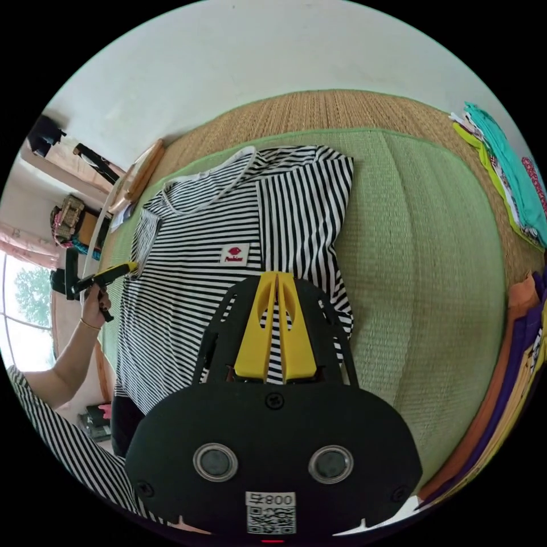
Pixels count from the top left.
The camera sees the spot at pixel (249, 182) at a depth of 26.5 cm.
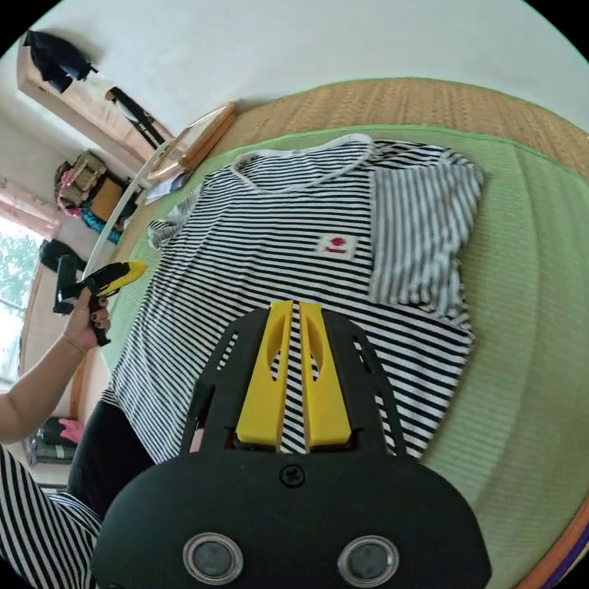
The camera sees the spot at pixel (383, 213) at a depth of 26.4 cm.
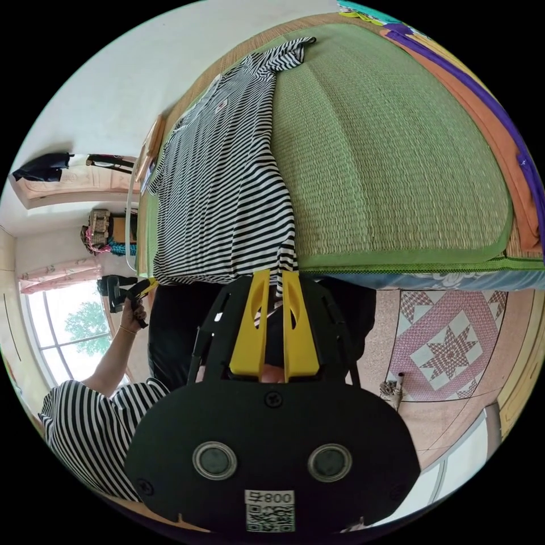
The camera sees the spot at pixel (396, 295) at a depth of 54.2 cm.
